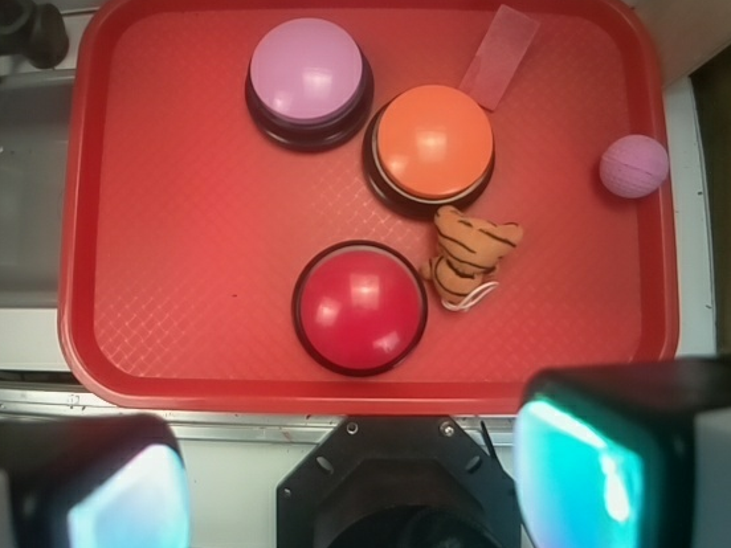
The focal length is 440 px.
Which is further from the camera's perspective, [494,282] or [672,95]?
[672,95]

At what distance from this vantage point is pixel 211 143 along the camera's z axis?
0.308 metres

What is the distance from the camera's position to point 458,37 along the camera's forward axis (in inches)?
12.79

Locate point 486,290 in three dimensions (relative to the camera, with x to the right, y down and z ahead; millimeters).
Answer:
(78, 11, 283)

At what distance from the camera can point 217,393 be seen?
280 mm

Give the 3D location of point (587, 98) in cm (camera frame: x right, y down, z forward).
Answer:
(16.6, -13.2, 32.4)

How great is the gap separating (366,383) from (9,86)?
353 millimetres

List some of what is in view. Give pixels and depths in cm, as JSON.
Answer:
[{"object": "ball", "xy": [636, 164], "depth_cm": 27.9}]

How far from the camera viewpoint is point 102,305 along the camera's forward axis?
0.292m

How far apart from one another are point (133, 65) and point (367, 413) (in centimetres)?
30.3

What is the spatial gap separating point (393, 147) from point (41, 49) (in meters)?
0.271

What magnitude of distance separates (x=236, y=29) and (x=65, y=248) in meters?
0.200

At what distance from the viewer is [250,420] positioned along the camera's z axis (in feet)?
0.954

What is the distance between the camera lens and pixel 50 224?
0.299 m

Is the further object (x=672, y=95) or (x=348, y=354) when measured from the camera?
(x=672, y=95)

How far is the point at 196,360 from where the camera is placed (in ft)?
0.953

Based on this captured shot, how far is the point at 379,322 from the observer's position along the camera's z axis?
26.5 cm
